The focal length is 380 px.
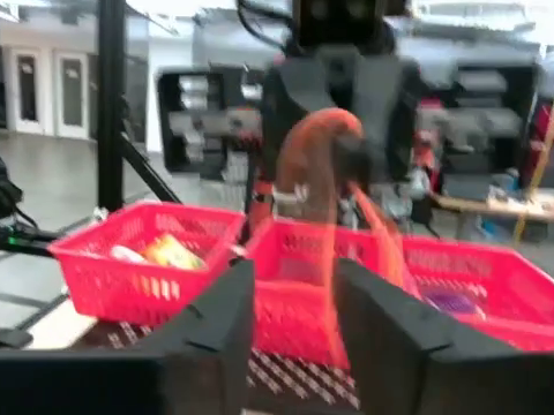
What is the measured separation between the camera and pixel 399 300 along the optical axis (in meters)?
0.077

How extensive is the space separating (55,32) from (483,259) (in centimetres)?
556.2

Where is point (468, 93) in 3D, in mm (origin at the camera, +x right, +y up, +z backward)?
(97, 58, -194)

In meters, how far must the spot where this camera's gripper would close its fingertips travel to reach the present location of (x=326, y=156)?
0.048

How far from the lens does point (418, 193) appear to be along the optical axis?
2.172 m

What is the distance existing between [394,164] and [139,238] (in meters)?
0.274

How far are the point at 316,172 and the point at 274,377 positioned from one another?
0.482 ft

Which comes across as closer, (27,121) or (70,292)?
(70,292)

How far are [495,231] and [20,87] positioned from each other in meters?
5.724

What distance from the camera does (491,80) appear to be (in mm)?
191

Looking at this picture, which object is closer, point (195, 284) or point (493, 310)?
point (195, 284)

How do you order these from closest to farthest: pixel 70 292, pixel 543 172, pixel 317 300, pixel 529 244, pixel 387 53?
pixel 387 53 < pixel 317 300 < pixel 70 292 < pixel 543 172 < pixel 529 244

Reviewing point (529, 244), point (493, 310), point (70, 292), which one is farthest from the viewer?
point (529, 244)

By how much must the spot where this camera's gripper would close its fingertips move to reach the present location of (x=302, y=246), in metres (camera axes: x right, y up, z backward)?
(0.021, -0.019, -0.260)

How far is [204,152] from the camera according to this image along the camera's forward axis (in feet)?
0.681

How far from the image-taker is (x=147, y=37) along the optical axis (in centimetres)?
463.4

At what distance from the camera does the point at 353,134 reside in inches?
5.12

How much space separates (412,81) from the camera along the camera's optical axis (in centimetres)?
17.1

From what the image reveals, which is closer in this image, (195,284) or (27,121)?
(195,284)

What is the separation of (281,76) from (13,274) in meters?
2.676

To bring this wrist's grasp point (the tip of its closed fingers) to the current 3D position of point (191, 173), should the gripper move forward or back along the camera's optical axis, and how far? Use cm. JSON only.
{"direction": "forward", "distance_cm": 10.3}

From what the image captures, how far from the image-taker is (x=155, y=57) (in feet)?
15.418

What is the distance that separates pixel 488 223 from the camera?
3.485 m

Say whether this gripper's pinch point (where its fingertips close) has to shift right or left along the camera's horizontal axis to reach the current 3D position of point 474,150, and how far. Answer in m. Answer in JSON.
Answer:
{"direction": "right", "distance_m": 0.100}

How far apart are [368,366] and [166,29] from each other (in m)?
5.274

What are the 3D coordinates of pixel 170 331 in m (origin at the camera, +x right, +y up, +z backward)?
(-0.018, -0.021, -0.062)

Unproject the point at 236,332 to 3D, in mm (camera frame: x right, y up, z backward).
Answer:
(-8, -23, -68)
